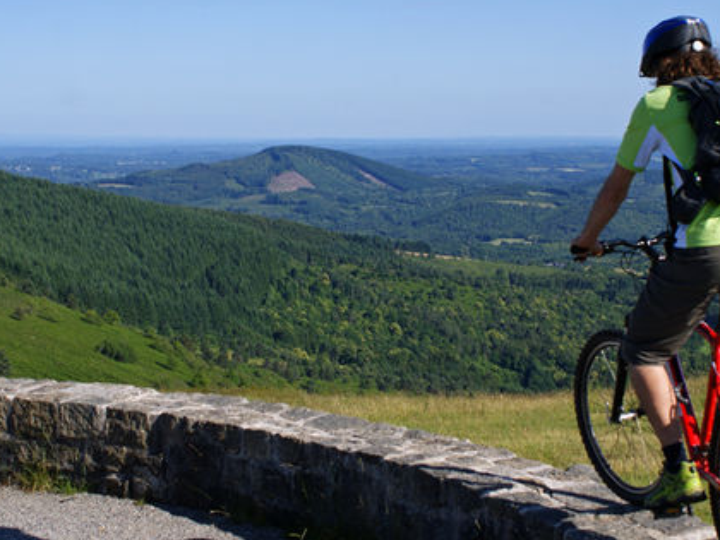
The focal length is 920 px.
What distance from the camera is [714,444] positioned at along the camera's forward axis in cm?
362

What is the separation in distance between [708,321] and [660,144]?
1.19m

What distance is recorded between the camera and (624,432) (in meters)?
4.78

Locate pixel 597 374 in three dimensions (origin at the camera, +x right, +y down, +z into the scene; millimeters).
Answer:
(1259, 555, 4843)

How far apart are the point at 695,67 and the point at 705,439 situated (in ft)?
4.93

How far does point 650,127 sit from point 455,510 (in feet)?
6.70

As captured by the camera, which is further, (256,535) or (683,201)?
(256,535)

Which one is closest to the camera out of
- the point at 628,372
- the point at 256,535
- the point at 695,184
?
the point at 695,184

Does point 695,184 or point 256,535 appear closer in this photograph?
point 695,184

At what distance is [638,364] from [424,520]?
1.43 metres

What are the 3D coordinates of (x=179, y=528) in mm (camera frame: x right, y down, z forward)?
(-1060, 1521, 5468)

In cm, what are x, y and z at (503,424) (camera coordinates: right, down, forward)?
(170, 183, 1090)

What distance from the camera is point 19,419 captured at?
630cm

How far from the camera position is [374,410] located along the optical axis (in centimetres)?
1169

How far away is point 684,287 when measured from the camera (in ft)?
11.3

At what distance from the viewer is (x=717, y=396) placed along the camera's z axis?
12.0 feet

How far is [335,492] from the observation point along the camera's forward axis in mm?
5061

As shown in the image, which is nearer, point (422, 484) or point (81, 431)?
point (422, 484)

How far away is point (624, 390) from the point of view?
4.56 m

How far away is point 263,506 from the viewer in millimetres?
5451

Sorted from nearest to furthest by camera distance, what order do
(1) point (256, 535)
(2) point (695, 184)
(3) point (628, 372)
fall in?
(2) point (695, 184) → (3) point (628, 372) → (1) point (256, 535)

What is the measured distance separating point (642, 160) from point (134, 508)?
3.92 metres

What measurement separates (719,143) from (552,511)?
1.74m
